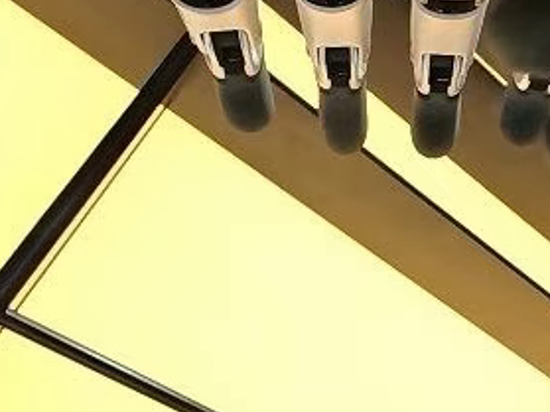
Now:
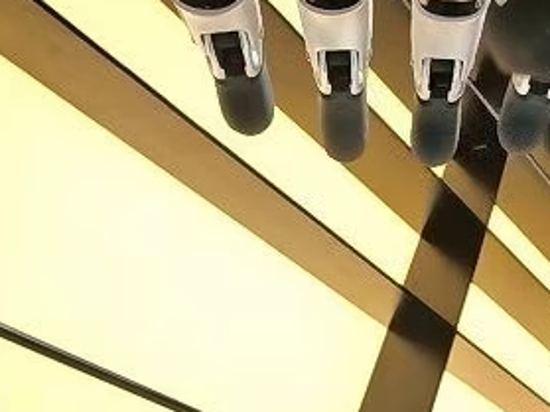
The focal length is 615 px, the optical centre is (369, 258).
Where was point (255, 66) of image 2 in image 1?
on the gripper
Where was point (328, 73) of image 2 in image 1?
on the gripper
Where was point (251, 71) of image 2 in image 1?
on the gripper
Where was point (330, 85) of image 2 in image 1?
on the gripper
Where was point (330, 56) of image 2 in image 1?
on the gripper
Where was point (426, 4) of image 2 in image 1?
on the gripper
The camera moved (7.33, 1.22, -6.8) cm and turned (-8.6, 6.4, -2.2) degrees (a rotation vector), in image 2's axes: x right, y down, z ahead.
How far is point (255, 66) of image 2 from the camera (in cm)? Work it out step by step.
Match in image 1: it moves with the camera, so can't triangulate
Estimated depth: about 13.0 cm
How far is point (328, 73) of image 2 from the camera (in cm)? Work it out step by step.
Match in image 1: it moves with the camera, so can't triangulate
Estimated depth: about 14.8 cm
